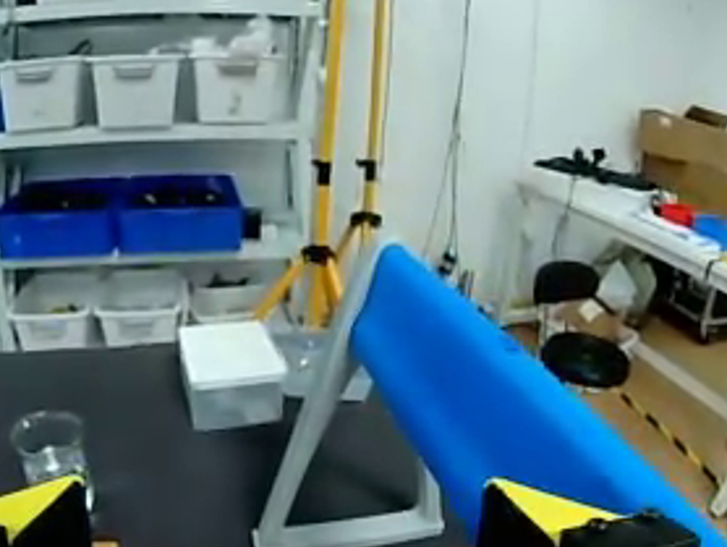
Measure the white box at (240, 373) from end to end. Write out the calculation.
Real size ≈ 10.8 cm
Edge pixels: (184, 379), (286, 369)
Apparent size = √((286 − 184)² + (379 − 369)²) = 102 px
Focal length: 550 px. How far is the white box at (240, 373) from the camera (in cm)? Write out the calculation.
Distance from the camera = focal length × real size / apparent size = 550 × 10.8 / 102 = 58.2 cm
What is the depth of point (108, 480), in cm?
49.8
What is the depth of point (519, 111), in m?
2.539
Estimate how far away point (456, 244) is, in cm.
271.9
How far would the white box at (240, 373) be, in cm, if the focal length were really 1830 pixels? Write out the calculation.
Distance from the camera = focal length × real size / apparent size = 1830 × 10.8 / 102 = 193.8 cm
